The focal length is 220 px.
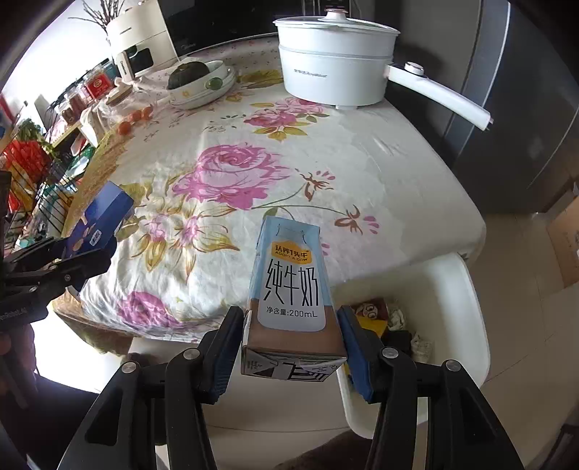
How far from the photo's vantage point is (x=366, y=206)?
249 millimetres

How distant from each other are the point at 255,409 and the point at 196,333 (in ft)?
0.848

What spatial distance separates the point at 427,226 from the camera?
9.14 inches

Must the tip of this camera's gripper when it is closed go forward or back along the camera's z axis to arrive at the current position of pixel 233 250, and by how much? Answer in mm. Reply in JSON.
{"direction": "forward", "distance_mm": 109}

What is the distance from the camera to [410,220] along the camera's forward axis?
0.237 meters

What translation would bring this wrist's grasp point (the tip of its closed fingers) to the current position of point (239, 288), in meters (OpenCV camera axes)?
(-0.053, -0.002, 0.090)

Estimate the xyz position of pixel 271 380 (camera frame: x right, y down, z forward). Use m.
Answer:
(-0.045, 0.290, 0.453)

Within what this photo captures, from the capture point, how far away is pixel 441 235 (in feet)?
0.740

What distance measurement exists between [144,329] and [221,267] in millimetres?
198

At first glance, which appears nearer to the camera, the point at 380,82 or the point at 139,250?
the point at 139,250

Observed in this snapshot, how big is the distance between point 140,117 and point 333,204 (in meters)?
0.603

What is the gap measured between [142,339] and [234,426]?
14.03 inches

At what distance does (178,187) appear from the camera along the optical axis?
29.9cm

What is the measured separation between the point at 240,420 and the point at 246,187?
511 mm

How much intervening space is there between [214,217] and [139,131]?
0.423m

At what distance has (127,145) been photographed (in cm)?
38.7

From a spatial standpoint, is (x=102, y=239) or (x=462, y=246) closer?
(x=102, y=239)

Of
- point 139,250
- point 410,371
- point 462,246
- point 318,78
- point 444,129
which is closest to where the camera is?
point 410,371

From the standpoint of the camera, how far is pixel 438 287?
1.048 feet

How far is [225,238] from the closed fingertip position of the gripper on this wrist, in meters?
0.150

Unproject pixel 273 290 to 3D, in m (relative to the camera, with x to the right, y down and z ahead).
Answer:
(-0.009, 0.018, 0.114)

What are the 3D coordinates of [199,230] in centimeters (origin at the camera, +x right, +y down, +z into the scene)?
(-11.2, -3.0, 25.7)

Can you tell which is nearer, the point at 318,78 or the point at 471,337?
the point at 471,337

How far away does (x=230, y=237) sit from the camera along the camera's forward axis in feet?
0.808

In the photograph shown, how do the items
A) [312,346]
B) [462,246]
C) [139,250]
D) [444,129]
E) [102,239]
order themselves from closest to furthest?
[312,346] → [102,239] → [462,246] → [139,250] → [444,129]

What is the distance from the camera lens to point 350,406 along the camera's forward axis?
204 mm

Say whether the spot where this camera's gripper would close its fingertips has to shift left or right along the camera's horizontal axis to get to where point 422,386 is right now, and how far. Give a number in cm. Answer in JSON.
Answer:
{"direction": "right", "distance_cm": 4.7}
